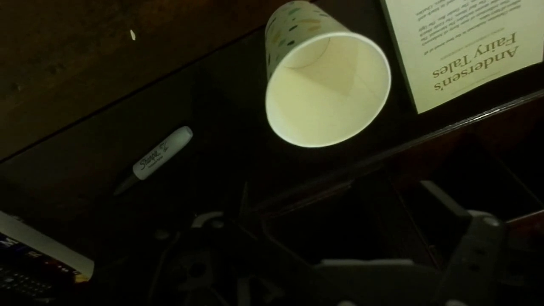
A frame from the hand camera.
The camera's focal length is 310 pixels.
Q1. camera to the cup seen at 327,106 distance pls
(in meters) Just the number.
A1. 0.261

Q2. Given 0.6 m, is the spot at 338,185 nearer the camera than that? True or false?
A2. true

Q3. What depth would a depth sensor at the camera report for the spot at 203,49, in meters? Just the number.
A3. 0.298

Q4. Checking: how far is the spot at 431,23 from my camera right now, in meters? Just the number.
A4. 0.290

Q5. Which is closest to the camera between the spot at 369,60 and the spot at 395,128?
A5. spot at 369,60

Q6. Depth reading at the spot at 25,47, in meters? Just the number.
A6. 0.278

